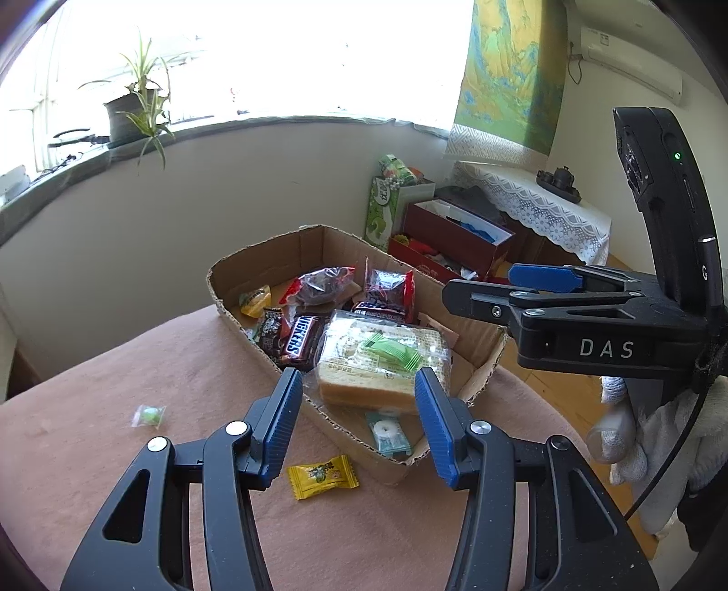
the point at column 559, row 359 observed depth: 74 millimeters.
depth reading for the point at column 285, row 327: 251 millimeters.
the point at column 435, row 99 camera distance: 1645 millimeters.
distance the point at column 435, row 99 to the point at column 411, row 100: 248 millimeters.
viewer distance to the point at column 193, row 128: 435 millimeters.
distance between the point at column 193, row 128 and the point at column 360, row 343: 575 millimeters.
